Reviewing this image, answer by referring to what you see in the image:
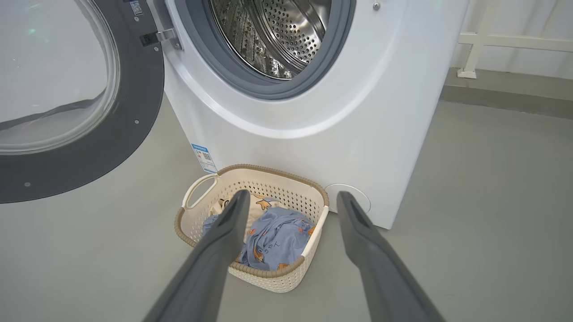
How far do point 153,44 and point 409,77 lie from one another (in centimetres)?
44.0

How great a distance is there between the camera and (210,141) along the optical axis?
23.61 inches

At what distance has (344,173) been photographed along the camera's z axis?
0.437m

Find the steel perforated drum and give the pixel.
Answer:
[278, 40]

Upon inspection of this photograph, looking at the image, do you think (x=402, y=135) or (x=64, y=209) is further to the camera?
(x=64, y=209)

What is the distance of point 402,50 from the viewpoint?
0.266 metres

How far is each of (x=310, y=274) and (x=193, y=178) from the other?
478mm

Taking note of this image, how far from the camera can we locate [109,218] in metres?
0.629

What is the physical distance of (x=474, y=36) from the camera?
77.5 centimetres

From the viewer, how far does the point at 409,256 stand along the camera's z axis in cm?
44.9

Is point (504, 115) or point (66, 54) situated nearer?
point (66, 54)

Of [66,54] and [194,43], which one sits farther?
[194,43]

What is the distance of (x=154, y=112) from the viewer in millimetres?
449

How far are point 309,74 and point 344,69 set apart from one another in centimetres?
6.0

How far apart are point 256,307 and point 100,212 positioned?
57.1 cm

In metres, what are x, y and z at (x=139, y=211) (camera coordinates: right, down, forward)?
(-0.422, 0.150, 0.639)

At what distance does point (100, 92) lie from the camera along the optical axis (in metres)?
0.370

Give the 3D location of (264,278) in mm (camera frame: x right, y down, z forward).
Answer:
(-31, 178, 332)
